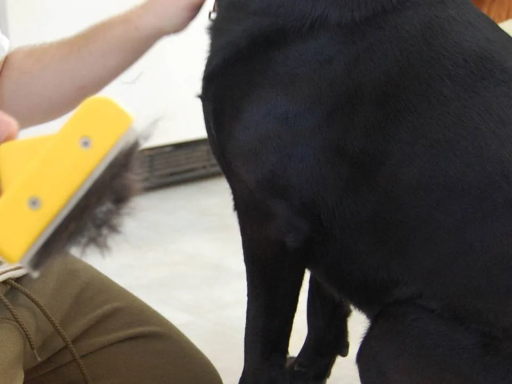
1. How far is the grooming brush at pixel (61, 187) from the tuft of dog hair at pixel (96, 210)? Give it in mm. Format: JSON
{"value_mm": 44}
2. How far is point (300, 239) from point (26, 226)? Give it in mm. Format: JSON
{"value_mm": 395}
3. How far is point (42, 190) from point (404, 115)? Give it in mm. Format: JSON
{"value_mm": 381}
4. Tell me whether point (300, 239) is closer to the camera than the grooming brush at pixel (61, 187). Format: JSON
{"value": false}
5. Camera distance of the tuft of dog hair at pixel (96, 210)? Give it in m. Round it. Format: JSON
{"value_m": 0.67}
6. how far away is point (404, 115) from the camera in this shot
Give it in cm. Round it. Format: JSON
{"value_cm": 91}
